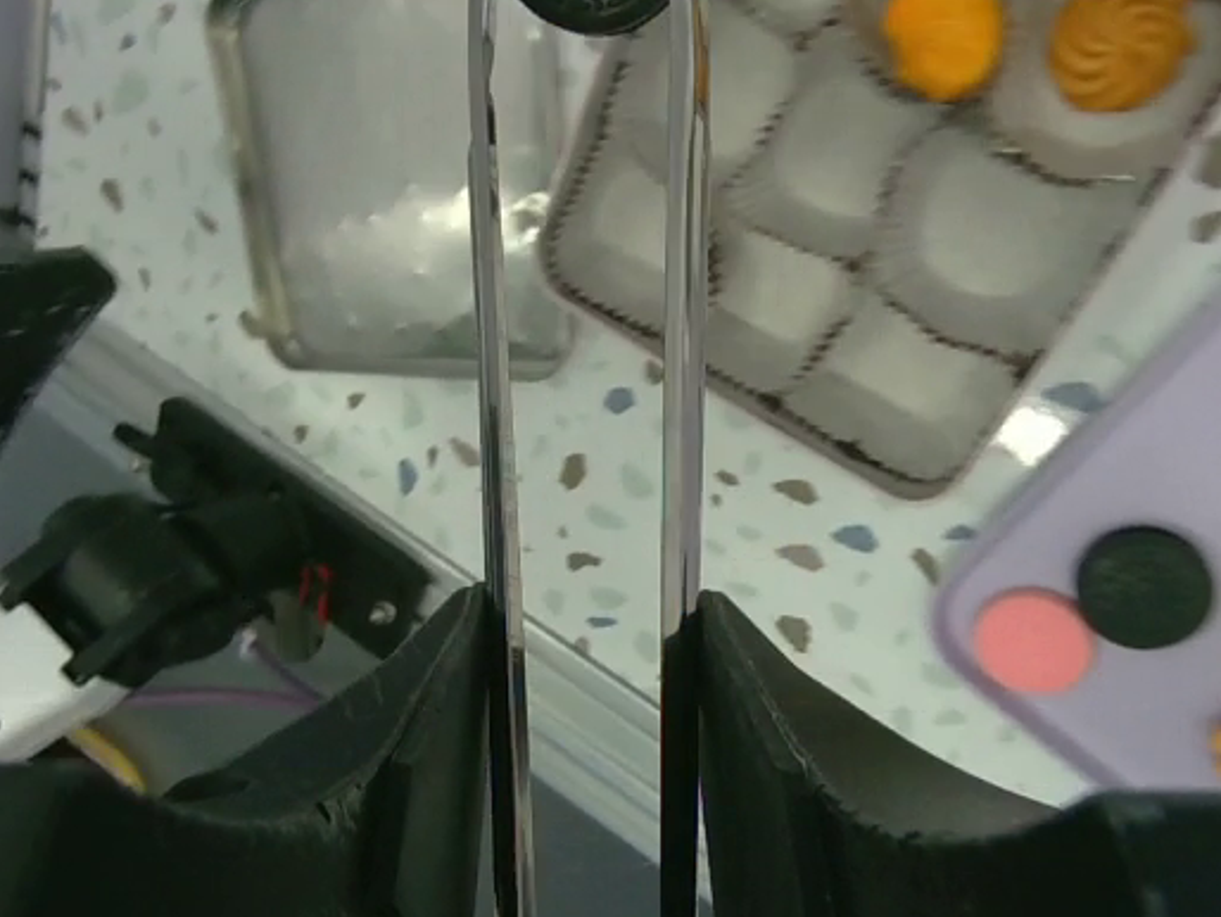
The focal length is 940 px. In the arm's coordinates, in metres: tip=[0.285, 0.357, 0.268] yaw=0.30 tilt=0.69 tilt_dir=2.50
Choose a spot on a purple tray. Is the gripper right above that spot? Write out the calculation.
Purple tray: pixel (1219, 447)
Spot straight below the gripper: (882, 352)
Gap right in the picture: about 0.118 m
Gap up in the picture: about -0.025 m
Picture right, in the arm's axes = (cos(yaw), sin(yaw)) = (cos(0.30), sin(0.30)) = (0.955, 0.296)
Picture up, in the arm's axes = (-sin(yaw), cos(yaw)) = (-0.296, 0.955)
Move = gap right * picture right + gap up * picture up = 0.118 * (0.955, 0.296) + (-0.025) * (-0.296, 0.955) = (0.120, 0.011) m
New position = tip + move = (0.285, 0.357) + (0.120, 0.011) = (0.405, 0.368) m
Distance to move = sqrt(0.120^2 + 0.011^2) = 0.121 m
Lined up (within 0.02 m)? 0.121 >= 0.02, so no
